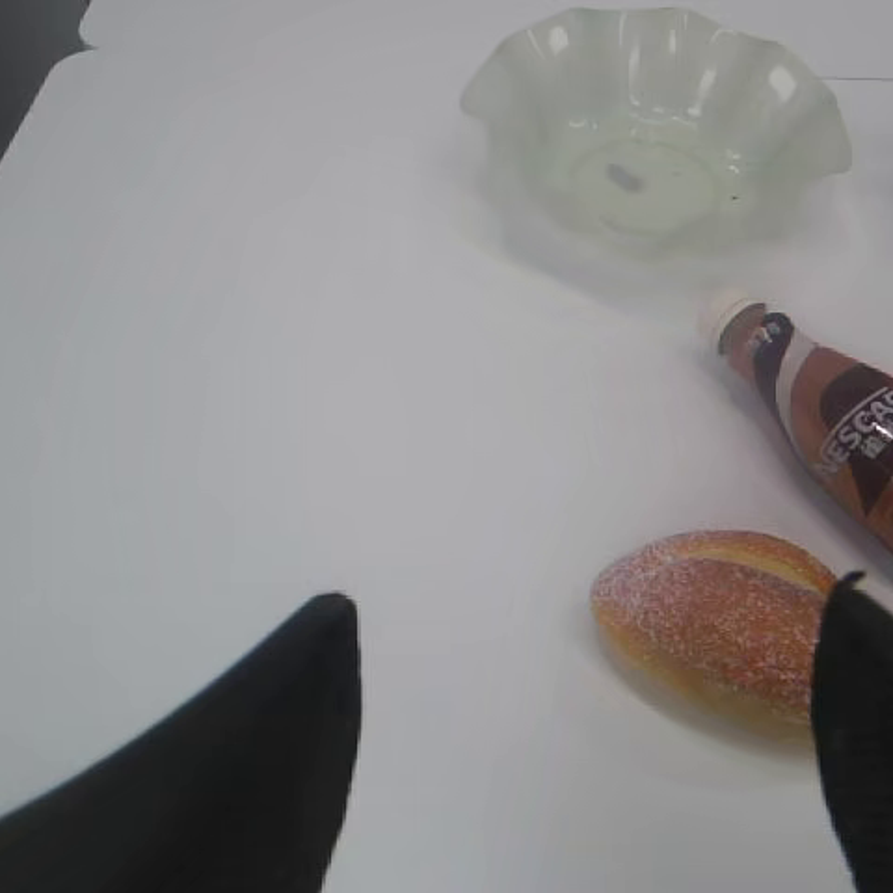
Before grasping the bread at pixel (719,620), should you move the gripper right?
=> Yep.
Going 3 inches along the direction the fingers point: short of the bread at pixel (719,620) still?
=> Yep.
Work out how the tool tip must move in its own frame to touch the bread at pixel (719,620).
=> Right: 1.9 inches, down: 4.2 inches, forward: 6.6 inches.
